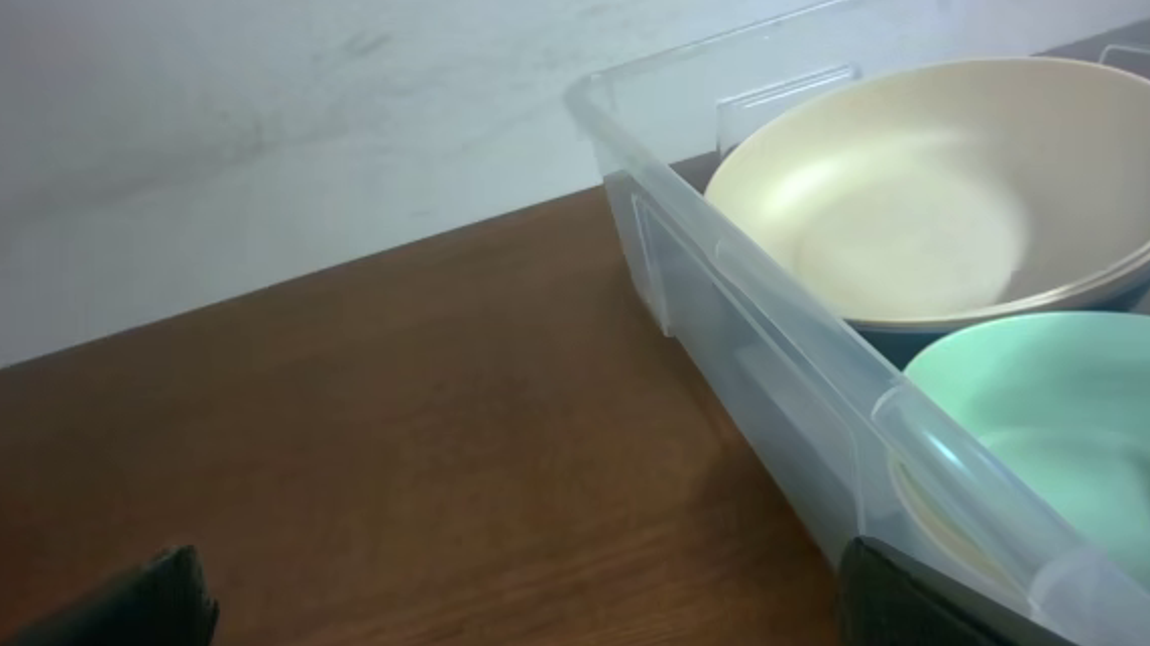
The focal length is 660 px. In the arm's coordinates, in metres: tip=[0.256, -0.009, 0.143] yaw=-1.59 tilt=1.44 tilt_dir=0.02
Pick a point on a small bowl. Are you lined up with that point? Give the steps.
Small bowl: pixel (951, 192)
Going straight down, the gripper lands: below the image
Gap right in the image ≈ 0.215 m
Gap up in the image ≈ 0.290 m
Image right, in the arm's axes = (cos(yaw), sin(yaw)) = (cos(-1.59), sin(-1.59)) = (-0.019, -1.000)
Image up, in the arm's axes = (-sin(yaw), cos(yaw)) = (1.000, -0.019)
Move = gap right · image right + gap up · image up = 0.215 · (-0.019, -1.000) + 0.290 · (1.000, -0.019) = (0.286, -0.221) m
Goal = tip + move = (0.256, -0.009) + (0.286, -0.221) = (0.542, -0.230) m
Length of the move = √(0.286² + (-0.221)²) = 0.361 m
Lined up (within 0.02 m)? 0.361 ≥ 0.02, so no
